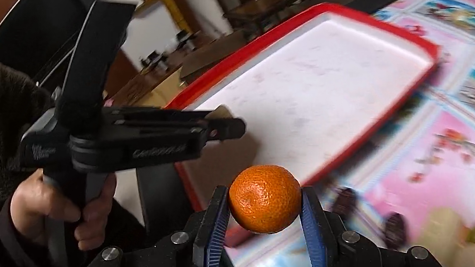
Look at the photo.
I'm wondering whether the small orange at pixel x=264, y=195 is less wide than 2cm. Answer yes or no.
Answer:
No.
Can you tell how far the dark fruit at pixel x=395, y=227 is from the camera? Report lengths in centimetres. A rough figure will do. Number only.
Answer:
13
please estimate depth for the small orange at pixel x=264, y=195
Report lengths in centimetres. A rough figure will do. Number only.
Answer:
10
